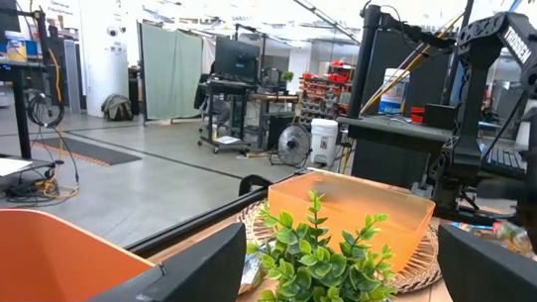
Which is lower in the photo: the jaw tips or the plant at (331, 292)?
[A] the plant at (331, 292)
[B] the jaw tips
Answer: A
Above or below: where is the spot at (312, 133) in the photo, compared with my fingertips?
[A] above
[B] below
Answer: A
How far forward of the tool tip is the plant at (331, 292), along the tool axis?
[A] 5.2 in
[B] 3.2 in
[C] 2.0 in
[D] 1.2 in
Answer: B
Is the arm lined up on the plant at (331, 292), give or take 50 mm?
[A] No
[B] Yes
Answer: A
